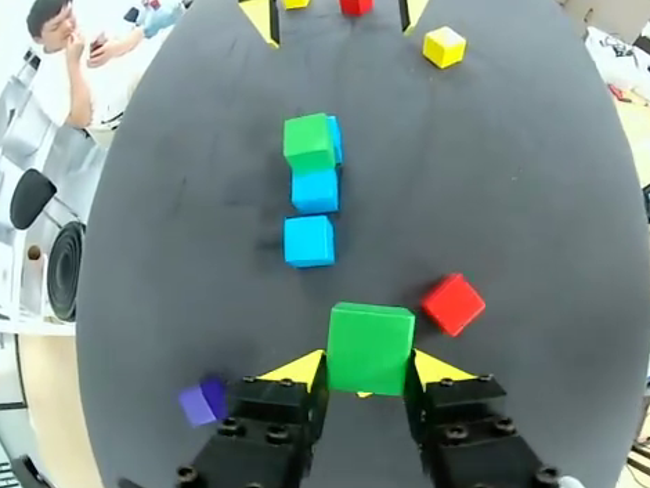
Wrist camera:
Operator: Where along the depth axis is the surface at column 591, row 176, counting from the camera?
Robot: About 7.5 inches.
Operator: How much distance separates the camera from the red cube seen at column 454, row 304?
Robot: 6.8 inches or so.
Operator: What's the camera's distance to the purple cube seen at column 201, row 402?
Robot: Its depth is about 7.6 inches.
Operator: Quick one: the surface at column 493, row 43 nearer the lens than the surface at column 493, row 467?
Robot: No
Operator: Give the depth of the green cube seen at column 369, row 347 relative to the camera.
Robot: Roughly 3.8 inches from the viewpoint.
